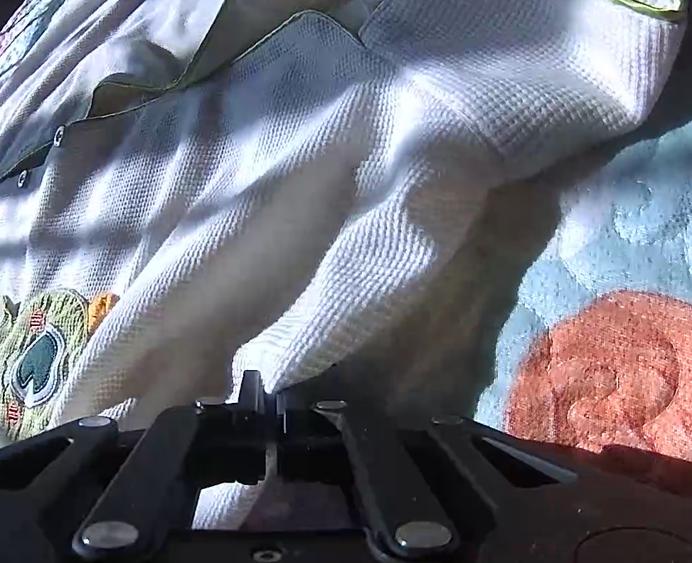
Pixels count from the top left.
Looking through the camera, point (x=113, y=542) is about 5.2 cm away.
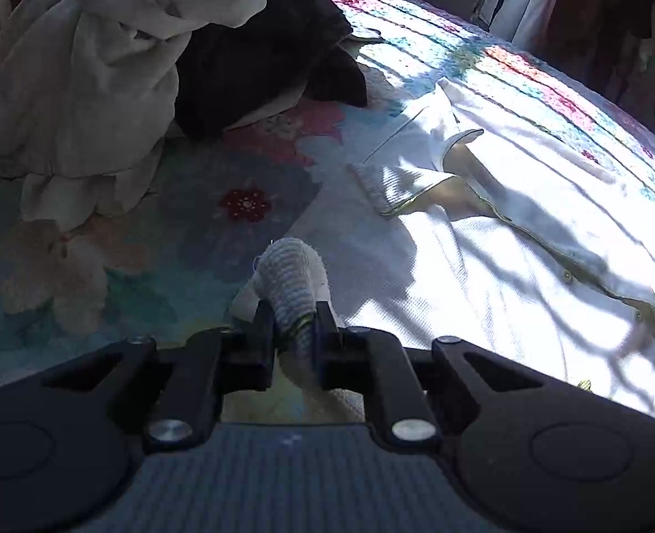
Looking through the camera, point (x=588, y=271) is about 41.6 cm away.
